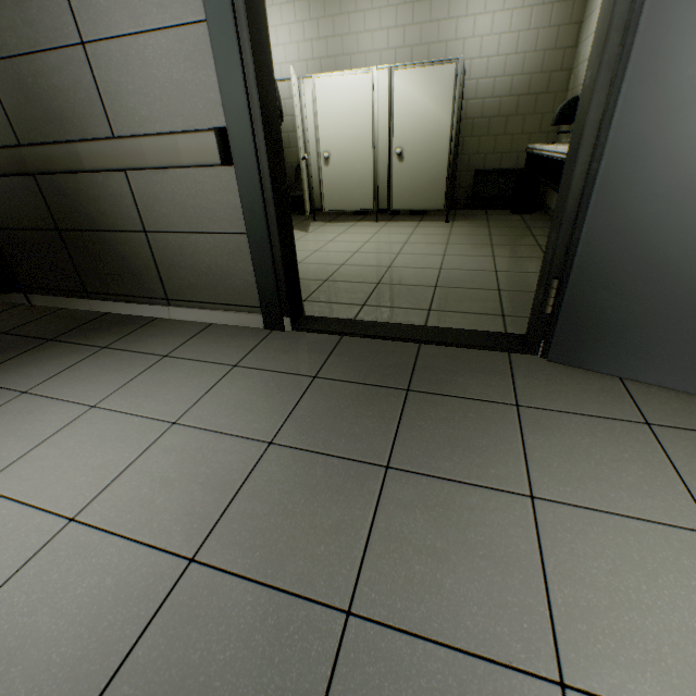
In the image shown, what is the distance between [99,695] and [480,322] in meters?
2.34

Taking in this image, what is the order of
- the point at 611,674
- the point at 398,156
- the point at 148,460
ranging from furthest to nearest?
the point at 398,156 → the point at 148,460 → the point at 611,674

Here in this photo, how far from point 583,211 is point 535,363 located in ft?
2.53

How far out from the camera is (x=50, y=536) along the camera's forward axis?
115 centimetres

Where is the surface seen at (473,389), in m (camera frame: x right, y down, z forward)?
(0.62, 0.21, 1.71)

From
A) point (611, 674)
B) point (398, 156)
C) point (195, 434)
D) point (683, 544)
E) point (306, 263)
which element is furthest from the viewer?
point (398, 156)

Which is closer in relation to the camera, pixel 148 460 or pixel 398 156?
pixel 148 460

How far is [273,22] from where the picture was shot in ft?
18.7

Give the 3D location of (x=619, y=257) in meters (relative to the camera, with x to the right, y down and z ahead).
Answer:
(1.15, -0.39, 1.48)

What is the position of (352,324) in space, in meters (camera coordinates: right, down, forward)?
(0.03, -0.16, 2.35)

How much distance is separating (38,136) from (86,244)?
2.24 feet

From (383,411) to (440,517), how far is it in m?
0.55

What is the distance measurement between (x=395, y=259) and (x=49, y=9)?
2941 mm

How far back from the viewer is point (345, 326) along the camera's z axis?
2326 mm

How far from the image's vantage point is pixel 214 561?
1.05 metres

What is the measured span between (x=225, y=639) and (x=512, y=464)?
3.50ft

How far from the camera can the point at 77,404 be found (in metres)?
1.78

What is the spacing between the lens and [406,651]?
843mm

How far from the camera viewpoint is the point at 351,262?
3.71m

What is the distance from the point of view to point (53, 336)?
2492 millimetres

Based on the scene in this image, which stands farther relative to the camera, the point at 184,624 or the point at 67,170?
the point at 67,170

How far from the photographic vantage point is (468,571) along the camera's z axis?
99 cm

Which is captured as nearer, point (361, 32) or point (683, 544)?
point (683, 544)
